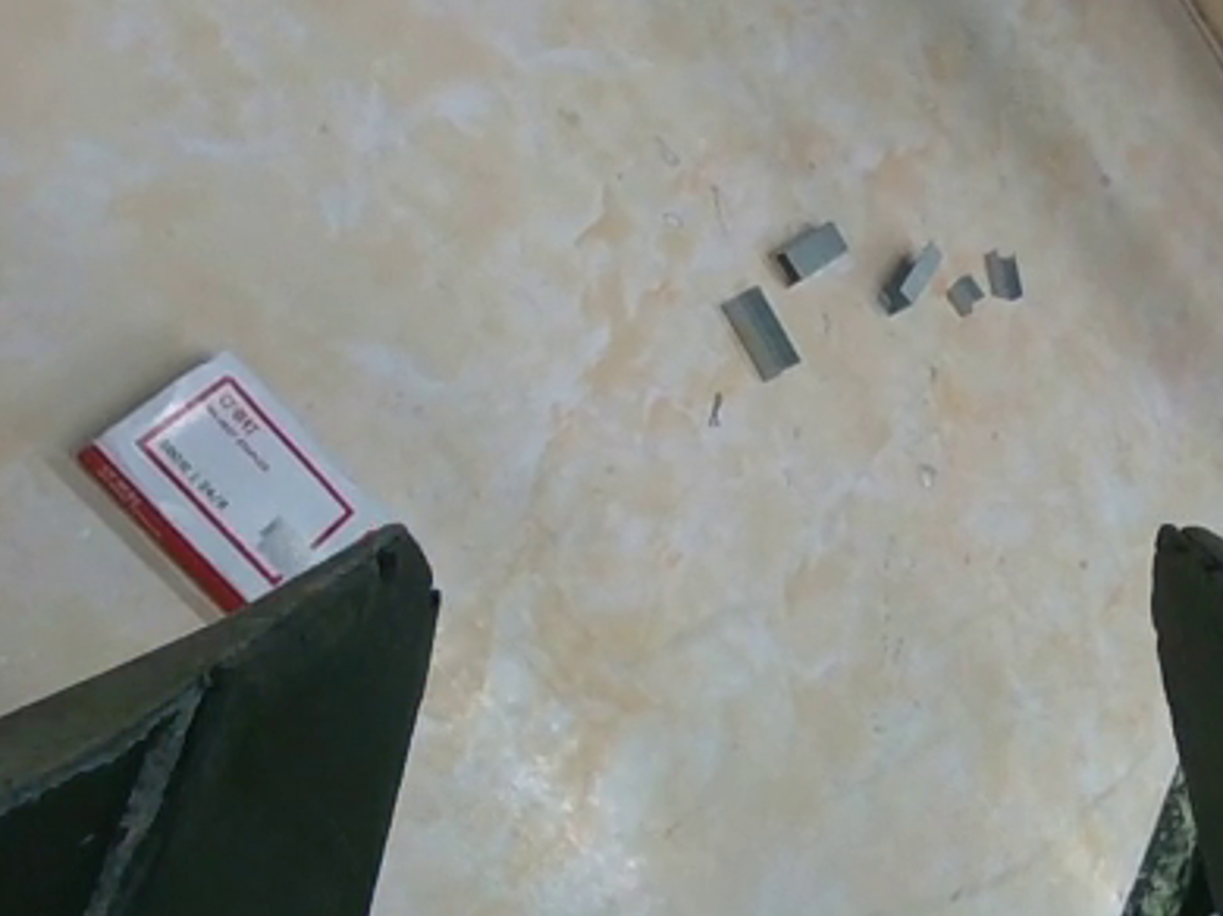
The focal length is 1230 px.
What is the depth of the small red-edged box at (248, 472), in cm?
26.5
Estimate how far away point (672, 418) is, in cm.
37.5
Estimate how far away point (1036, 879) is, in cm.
41.5
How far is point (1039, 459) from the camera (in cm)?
49.3
